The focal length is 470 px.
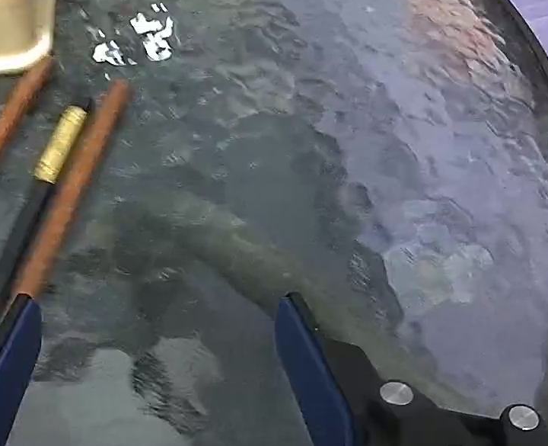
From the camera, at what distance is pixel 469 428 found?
0.258 feet

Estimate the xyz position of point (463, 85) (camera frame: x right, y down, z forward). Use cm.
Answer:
(10.1, -6.6, 22.1)

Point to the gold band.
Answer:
(61, 147)

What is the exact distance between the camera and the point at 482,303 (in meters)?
0.159

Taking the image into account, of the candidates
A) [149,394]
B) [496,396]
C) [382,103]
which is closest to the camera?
[149,394]

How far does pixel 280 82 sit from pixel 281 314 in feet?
0.370

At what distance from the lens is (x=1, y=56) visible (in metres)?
0.159

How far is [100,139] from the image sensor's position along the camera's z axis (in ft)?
0.501

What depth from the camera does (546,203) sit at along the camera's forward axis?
19.3 centimetres

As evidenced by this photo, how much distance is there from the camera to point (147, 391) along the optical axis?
0.120 meters

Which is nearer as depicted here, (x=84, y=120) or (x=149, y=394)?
(x=149, y=394)

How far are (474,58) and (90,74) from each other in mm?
204

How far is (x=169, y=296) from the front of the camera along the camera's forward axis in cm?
13.5

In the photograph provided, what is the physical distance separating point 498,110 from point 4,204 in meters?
0.228

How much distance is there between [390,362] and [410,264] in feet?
0.118

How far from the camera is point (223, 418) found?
12.1 cm

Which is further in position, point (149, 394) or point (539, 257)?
point (539, 257)

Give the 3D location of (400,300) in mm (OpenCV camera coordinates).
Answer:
(43, 26, 152)
